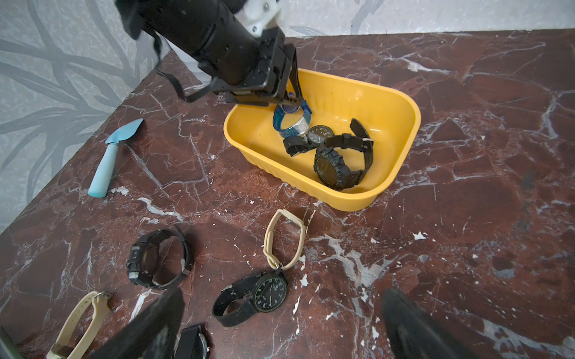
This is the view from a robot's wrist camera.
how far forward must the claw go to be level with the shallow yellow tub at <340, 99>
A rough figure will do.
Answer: 0.27 metres.
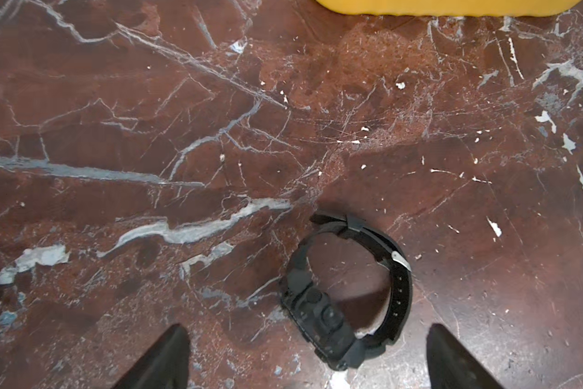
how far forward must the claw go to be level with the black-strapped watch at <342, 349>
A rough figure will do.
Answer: 0.04 metres.
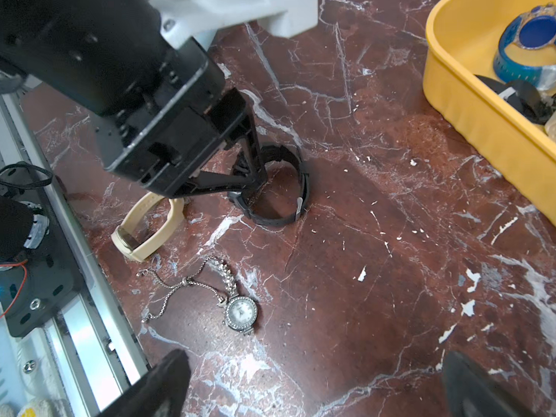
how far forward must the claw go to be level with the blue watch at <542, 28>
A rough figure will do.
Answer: 0.24 metres.
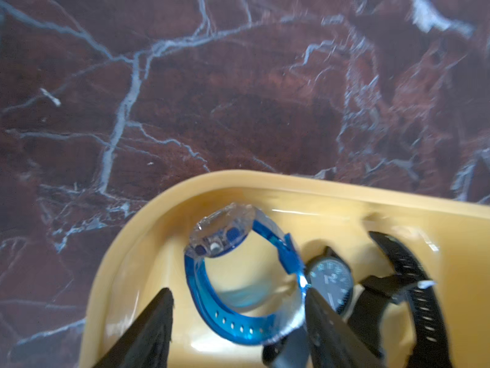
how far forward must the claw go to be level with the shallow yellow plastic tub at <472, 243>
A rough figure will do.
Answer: 0.05 metres.
